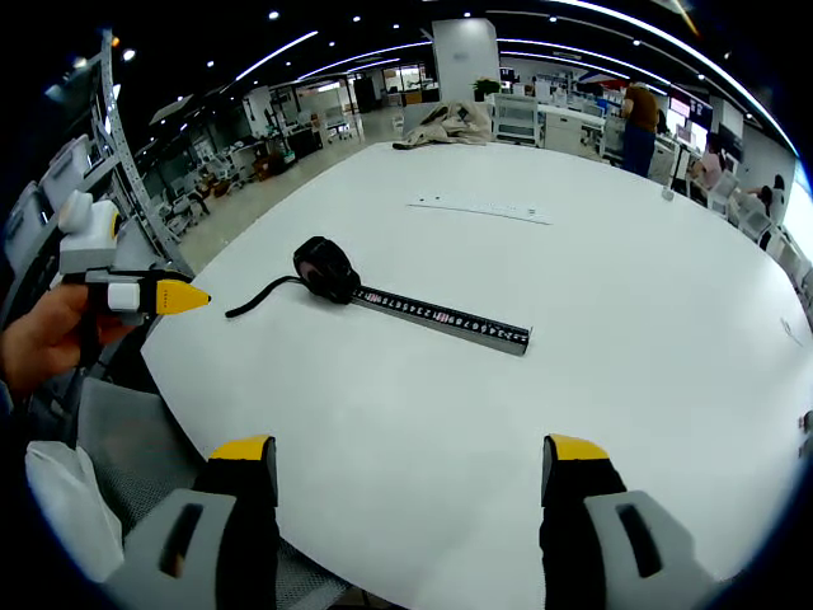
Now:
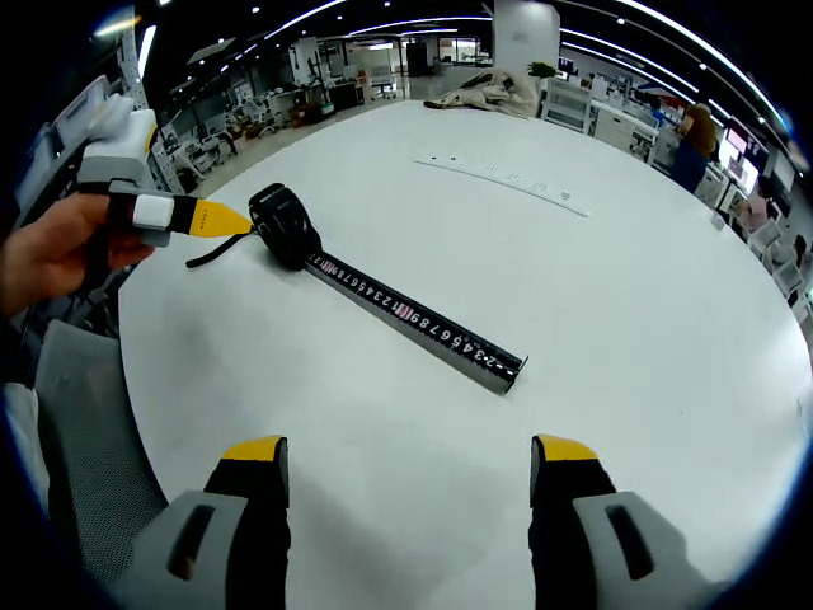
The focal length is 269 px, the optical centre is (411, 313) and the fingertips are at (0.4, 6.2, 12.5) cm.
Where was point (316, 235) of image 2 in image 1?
[356, 274]
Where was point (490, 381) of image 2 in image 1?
[511, 348]
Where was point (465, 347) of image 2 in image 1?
[490, 330]
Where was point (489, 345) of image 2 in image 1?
[505, 325]
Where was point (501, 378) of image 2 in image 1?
[519, 344]
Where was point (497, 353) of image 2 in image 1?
[512, 330]
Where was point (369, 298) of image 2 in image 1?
[413, 313]
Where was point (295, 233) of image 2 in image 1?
[342, 274]
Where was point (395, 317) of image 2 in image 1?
[437, 322]
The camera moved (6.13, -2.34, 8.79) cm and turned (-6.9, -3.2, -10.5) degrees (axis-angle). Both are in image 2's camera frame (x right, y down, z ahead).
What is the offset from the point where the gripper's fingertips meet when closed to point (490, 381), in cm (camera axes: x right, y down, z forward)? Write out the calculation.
Match in image 1: (511, 348)
Lens distortion: small
Corrected for the turn = (511, 348) rotated by (6.9, 3.2, 10.5) degrees = (522, 335)
Disparity in y = 335 - 381 = -46 px
Pixels from centre = 335 - 313 = 22 px
Depth = (focal length * move down - pixels from centre * move ahead) / disparity = (269 * (-2.34) - 22 * 8.79) / (-46) = (-629.46 - 193.38) / (-46) = -822.84 / (-46) = 17.9 cm
Right of the camera: about 5.6 cm
Down from the camera: about 4.8 cm
From the fingertips = (right, down, depth) - fingertips = (5.6, 4.8, 17.9) - (0.4, 6.2, 12.5) = (5.2, -1.4, 5.4) cm
Between the fingers? no
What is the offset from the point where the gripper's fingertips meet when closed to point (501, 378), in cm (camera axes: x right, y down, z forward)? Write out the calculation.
Match in image 1: (519, 344)
Lens distortion: small
Corrected for the turn = (519, 344) rotated by (6.9, 3.2, 10.5) degrees = (531, 333)
Disparity in y = 333 - 378 = -45 px
Pixels from centre = 333 - 313 = 20 px
Depth = (focal length * move down - pixels from centre * move ahead) / disparity = (269 * (-2.34) - 20 * 8.79) / (-45) = (-629.46 - 175.8) / (-45) = -805.26 / (-45) = 17.9 cm
Right of the camera: about 6.4 cm
Down from the camera: about 4.6 cm
From the fingertips = (right, down, depth) - fingertips = (6.4, 4.6, 17.9) - (0.4, 6.2, 12.5) = (6.0, -1.6, 5.4) cm
Between the fingers? no
